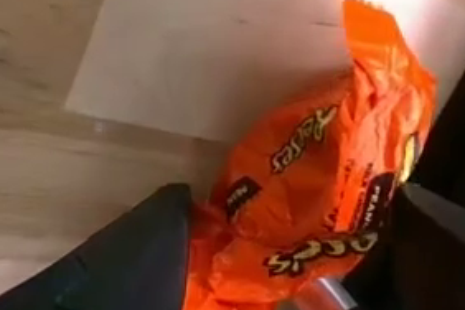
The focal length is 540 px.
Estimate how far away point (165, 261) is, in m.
0.085
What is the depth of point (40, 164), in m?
0.092
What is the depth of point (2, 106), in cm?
8.4
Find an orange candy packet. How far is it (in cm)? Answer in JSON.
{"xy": [287, 221], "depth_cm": 9.6}
